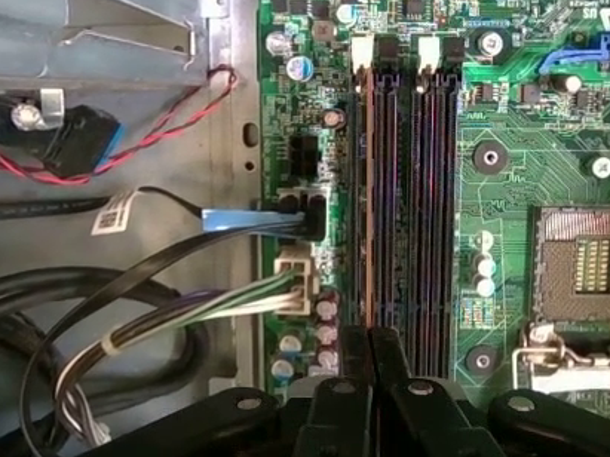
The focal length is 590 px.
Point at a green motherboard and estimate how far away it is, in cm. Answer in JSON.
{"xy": [529, 24], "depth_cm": 19.9}
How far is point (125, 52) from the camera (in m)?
0.13
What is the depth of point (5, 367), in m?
0.23
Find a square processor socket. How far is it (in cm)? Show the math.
Position in the image: (595, 254)
Edge pixels: (595, 208), (595, 319)
Span in pixels = 319 - 208 = 111 px
Real span ≈ 4.0 cm
Depth = focal length · real span / span in pixels = 590 · 4.0 / 111 = 21.3 cm
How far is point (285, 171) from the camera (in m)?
0.21
